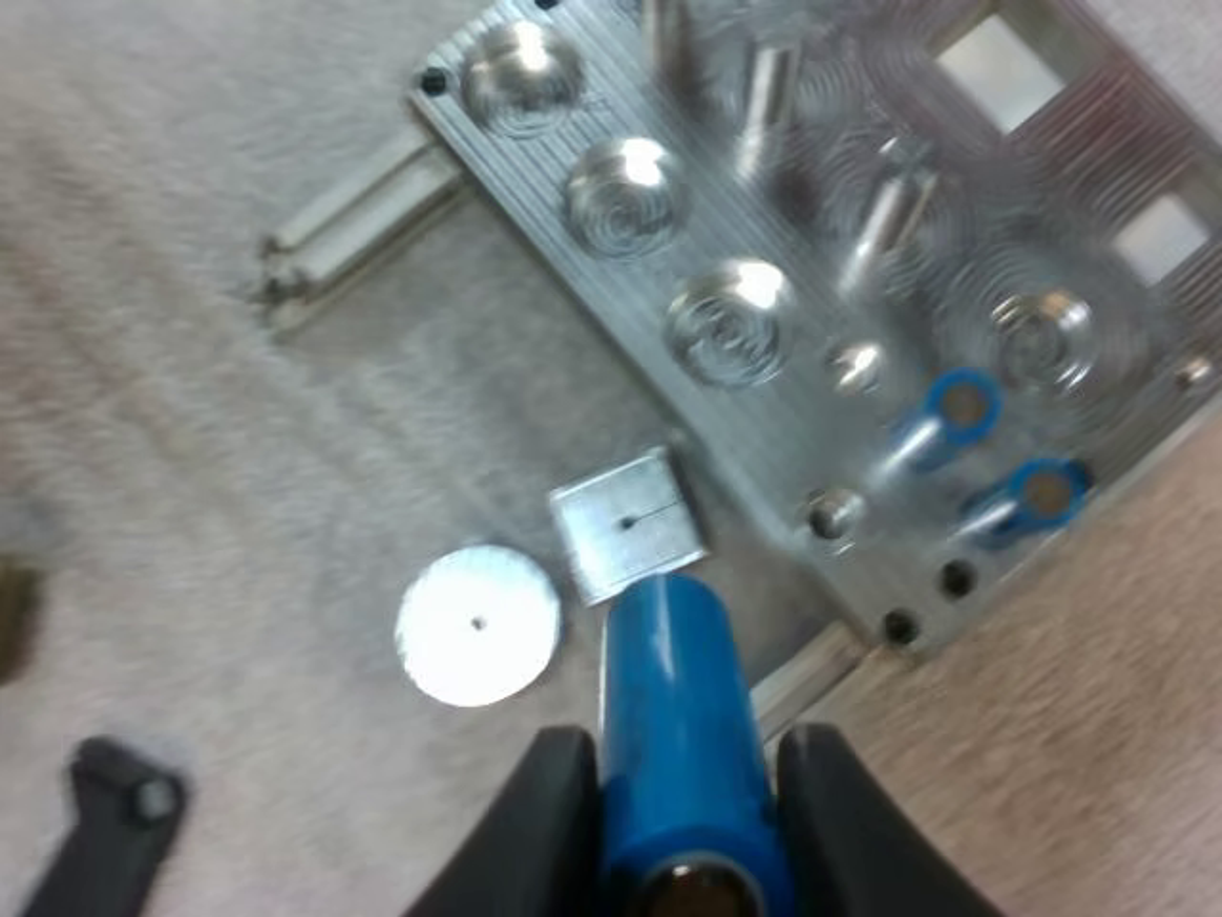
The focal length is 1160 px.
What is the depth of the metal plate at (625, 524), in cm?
37.7
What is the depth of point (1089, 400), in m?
0.349
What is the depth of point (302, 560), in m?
0.403
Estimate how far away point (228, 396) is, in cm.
41.4
